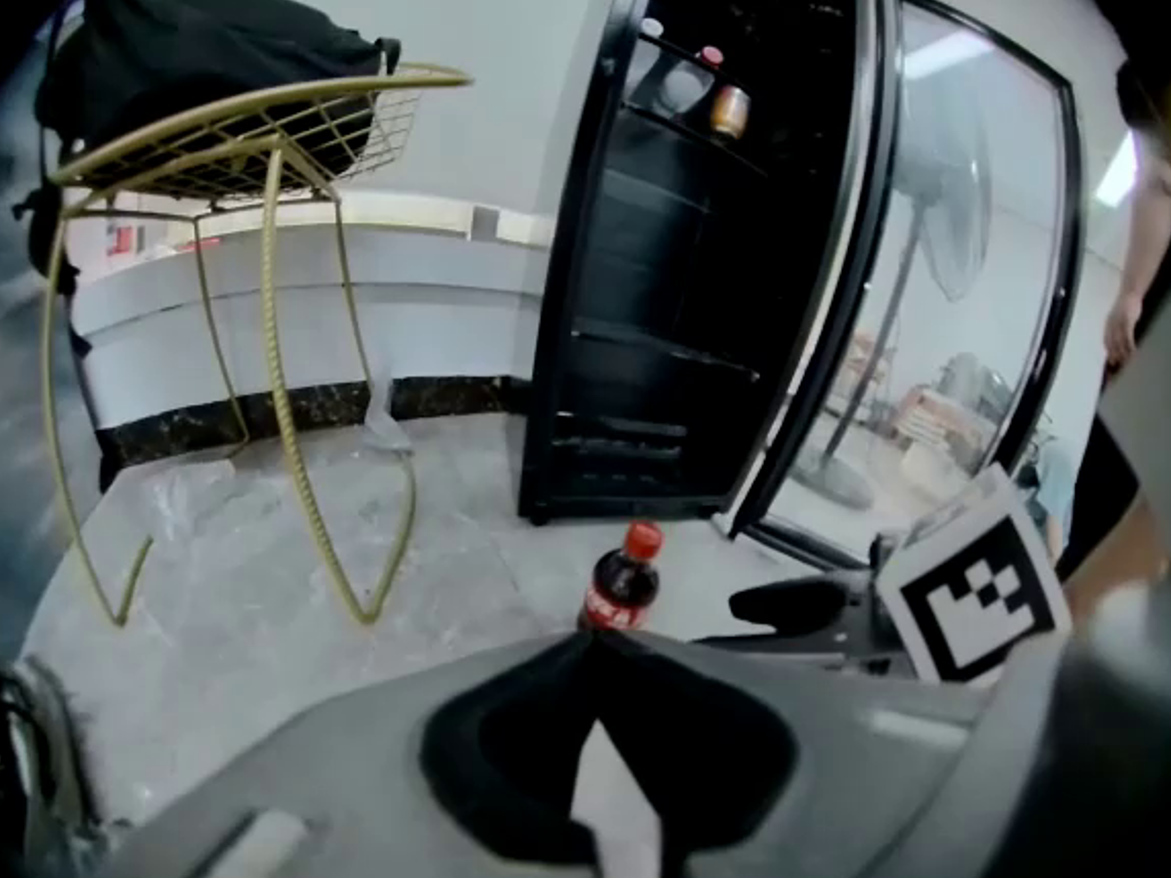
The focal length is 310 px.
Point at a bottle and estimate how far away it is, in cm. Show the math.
Position in the image: (623, 584)
Edge pixels: (595, 568), (658, 587)
Apparent size = sqrt((658 - 595)^2 + (587 - 568)^2) = 66 px
True size ≈ 5.7 cm
Depth = focal length * true size / apparent size = 310 * 5.7 / 66 = 26.8 cm
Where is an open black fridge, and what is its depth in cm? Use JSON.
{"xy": [705, 267], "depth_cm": 53.9}
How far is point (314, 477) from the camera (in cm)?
43.9
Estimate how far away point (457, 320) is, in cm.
62.5
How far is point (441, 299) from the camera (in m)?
0.579
